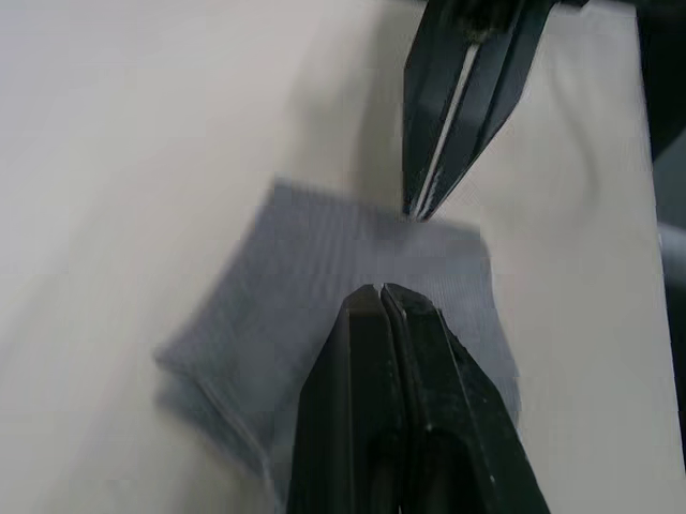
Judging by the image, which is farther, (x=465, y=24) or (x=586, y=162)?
(x=586, y=162)

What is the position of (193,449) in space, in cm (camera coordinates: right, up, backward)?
(-4.5, -5.9, -12.8)

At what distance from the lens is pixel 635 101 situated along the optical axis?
232 millimetres

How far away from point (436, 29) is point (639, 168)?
0.149m

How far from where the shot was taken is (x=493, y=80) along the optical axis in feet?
0.392

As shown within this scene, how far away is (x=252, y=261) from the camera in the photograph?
152 millimetres

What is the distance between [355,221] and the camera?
0.539 ft

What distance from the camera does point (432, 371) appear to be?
0.063 metres

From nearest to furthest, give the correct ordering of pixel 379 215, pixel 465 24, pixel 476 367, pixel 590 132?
pixel 476 367 → pixel 465 24 → pixel 379 215 → pixel 590 132

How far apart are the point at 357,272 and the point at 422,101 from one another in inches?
2.34

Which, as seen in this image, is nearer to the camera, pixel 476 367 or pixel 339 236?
pixel 476 367

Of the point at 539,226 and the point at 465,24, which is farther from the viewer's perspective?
the point at 539,226

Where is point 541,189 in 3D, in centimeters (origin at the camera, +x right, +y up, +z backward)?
(9.4, 3.1, -19.8)

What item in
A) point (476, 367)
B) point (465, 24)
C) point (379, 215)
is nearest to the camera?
point (476, 367)

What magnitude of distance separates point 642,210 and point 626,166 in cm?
2.8

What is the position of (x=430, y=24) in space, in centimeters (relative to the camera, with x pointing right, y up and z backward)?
(2.6, 6.9, -12.5)

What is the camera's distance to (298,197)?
0.578ft

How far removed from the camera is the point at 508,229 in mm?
180

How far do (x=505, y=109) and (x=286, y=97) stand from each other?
134mm

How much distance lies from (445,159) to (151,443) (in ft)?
0.405

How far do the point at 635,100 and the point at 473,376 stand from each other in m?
0.244

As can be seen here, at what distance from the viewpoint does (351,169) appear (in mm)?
191

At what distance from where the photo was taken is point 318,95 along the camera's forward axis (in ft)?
0.737
